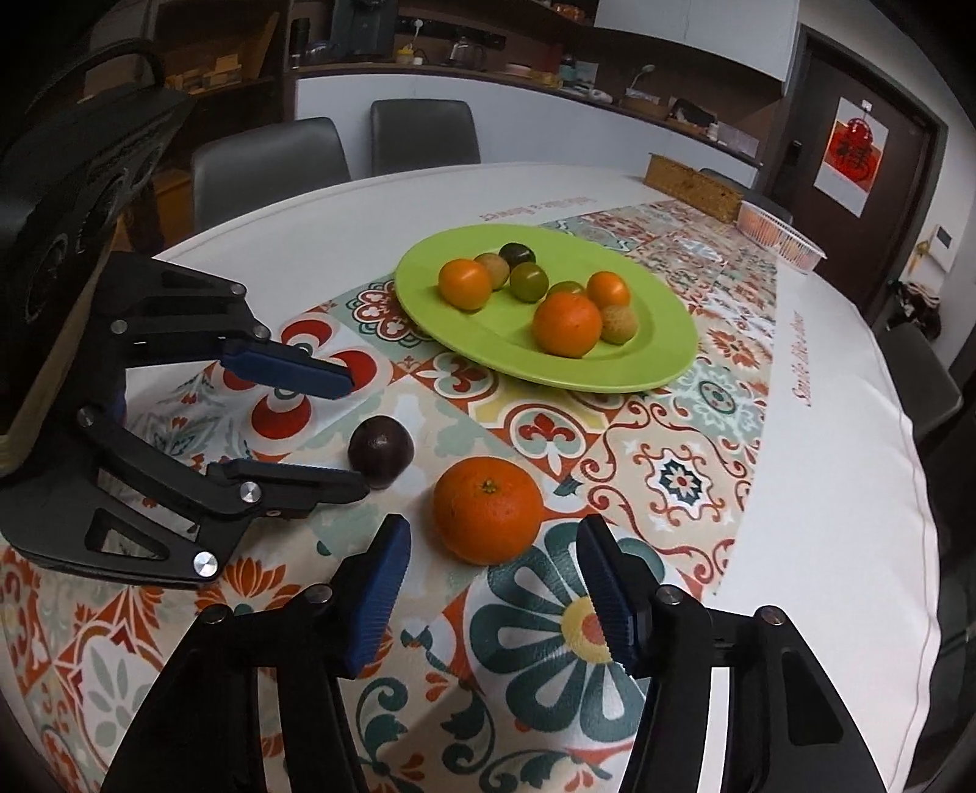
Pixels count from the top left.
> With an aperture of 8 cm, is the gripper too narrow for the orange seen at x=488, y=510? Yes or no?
No
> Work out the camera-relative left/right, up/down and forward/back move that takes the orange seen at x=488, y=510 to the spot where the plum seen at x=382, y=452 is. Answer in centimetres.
left 4.2, up 1.7, forward 2.2
